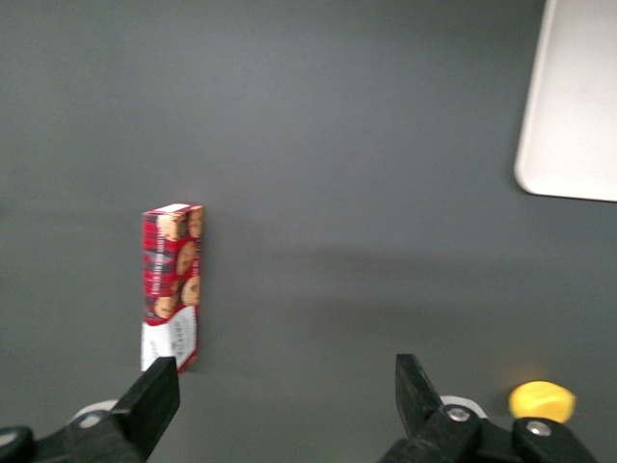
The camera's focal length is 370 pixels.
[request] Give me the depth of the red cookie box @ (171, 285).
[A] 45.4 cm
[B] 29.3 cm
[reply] A
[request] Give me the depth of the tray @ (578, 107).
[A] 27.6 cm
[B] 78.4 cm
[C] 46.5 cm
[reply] C
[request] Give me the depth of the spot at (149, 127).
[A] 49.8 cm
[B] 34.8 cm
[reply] A
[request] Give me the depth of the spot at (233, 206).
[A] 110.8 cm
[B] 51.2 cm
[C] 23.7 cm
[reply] B
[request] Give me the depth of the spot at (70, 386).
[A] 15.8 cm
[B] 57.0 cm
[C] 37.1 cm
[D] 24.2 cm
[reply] B
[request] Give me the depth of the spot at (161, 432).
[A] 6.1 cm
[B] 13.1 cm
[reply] B
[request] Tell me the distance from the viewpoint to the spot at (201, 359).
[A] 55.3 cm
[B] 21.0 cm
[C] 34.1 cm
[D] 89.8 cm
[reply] A
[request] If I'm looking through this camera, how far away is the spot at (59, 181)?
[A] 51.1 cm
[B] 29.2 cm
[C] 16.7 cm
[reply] A
